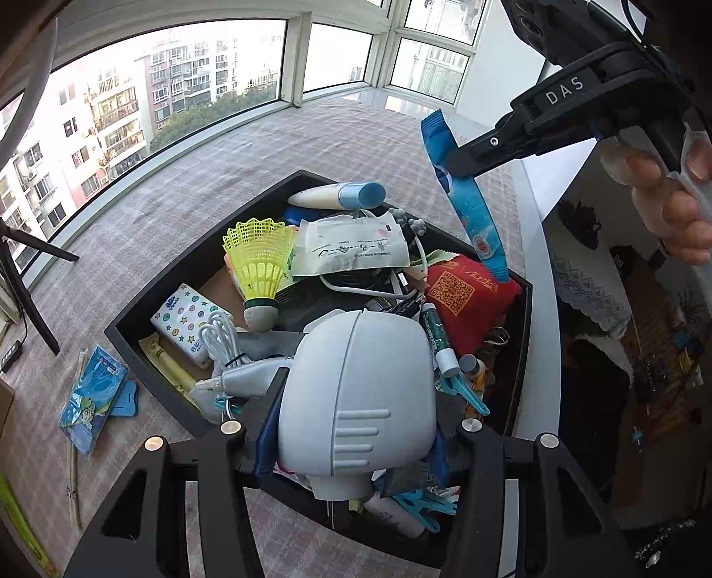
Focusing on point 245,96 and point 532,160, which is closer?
point 245,96

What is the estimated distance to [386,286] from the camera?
0.224 meters

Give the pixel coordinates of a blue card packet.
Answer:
[93,396]

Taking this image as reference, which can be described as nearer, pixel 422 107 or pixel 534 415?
pixel 534 415

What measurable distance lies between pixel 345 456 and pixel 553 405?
32.5cm

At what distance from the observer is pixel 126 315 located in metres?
0.188

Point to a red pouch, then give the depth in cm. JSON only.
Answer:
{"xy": [468, 293], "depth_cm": 24.0}

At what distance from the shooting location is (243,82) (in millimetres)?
501

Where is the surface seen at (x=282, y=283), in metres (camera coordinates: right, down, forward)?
(-0.055, -0.014, 0.211)

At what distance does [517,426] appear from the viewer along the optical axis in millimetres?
236

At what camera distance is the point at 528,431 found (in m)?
0.234

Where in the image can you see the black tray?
(147, 355)

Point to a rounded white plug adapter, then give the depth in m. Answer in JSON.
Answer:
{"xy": [356, 396], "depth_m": 0.074}

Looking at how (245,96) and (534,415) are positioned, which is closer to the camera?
(534,415)

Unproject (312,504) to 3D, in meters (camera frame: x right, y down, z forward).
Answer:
(-0.025, 0.129, 0.138)

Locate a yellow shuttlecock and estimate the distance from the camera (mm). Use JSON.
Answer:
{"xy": [258, 261], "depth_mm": 194}

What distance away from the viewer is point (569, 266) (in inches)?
28.31

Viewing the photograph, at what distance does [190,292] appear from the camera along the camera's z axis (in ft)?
0.759

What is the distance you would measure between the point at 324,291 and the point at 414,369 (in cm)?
15.5

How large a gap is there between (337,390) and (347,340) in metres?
0.016

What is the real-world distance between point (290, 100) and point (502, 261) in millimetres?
826

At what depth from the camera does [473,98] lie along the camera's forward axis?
0.955 metres
